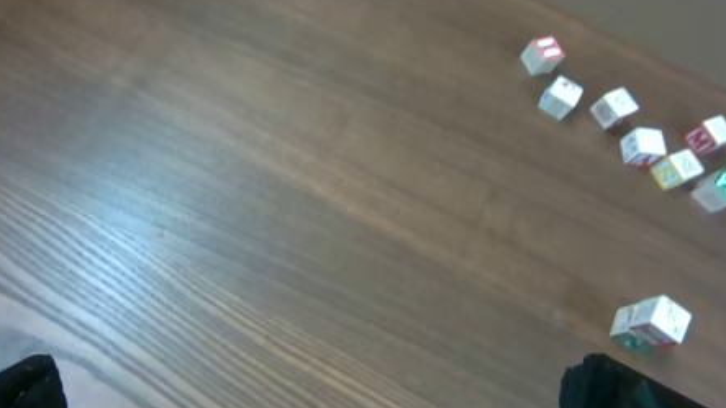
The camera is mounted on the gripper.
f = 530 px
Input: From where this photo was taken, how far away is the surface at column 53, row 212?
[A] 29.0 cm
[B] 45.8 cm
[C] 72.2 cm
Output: B
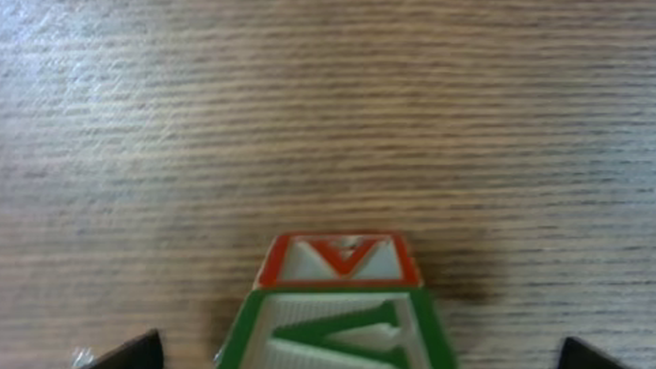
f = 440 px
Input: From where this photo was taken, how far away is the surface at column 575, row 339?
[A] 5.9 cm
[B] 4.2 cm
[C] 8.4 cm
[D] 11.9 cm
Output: C
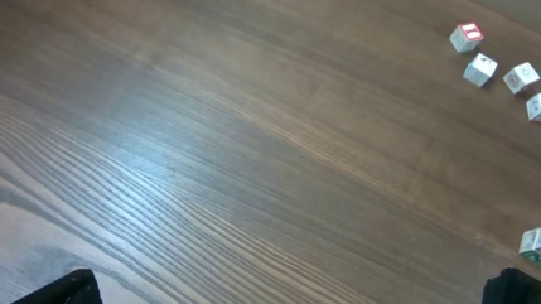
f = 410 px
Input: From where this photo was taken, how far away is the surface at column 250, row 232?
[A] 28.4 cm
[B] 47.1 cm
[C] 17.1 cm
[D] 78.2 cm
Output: B
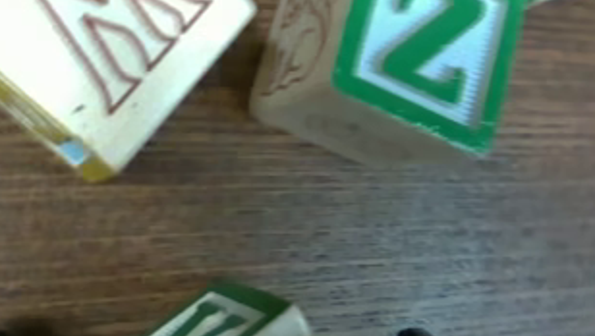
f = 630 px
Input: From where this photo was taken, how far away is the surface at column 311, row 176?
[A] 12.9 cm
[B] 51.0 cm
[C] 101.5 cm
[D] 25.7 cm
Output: A
